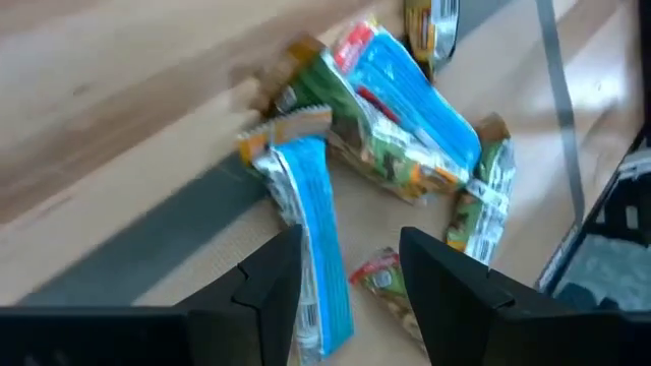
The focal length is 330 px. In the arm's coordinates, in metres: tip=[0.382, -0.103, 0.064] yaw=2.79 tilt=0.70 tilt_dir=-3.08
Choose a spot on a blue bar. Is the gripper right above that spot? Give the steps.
Blue bar: pixel (316, 212)
Going straight down, the gripper lands at: (309, 228)
Error right in the picture ≈ 0.004 m
Error up in the picture ≈ 0.007 m
Picture right, in the arm's axes = (cos(yaw), sin(yaw)) = (cos(2.79), sin(2.79)) = (-0.939, 0.344)
Picture up, in the arm's axes = (-sin(yaw), cos(yaw)) = (-0.344, -0.939)
Move = error right × picture right + error up × picture up = 0.004 × (-0.939, 0.344) + 0.007 × (-0.344, -0.939) = (-0.006, -0.005) m
New position = tip + move = (0.382, -0.103) + (-0.006, -0.005) = (0.376, -0.108) m
Length of the move = √((-0.006)² + (-0.005)²) = 0.008 m
Lined up (within 0.02 m)? 0.008 < 0.02, so yes
